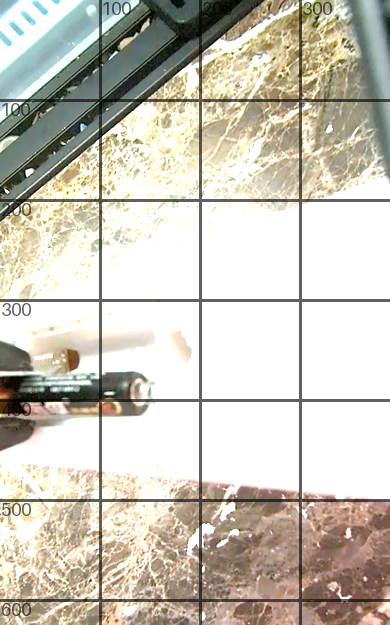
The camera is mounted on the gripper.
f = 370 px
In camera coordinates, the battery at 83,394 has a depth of 8 cm.
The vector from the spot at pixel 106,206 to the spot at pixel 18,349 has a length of 20 cm.
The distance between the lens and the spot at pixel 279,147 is 26 cm.
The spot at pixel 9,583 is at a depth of 21 cm.
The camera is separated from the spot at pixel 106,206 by 27 cm.
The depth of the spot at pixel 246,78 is 28 cm.
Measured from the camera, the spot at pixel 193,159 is 27 cm away.
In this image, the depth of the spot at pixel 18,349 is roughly 9 cm.
